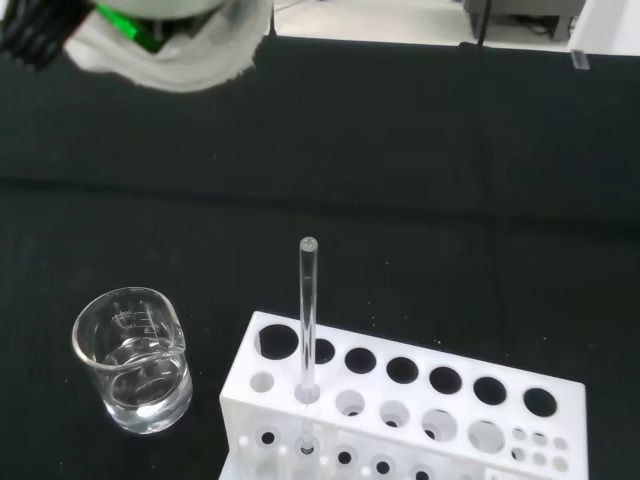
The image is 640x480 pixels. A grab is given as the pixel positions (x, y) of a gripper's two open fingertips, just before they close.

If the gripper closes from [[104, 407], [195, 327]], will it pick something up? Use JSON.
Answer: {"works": true}

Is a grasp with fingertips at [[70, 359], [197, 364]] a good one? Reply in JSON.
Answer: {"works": true}

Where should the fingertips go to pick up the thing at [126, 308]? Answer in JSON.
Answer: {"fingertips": [[67, 375], [194, 325]]}

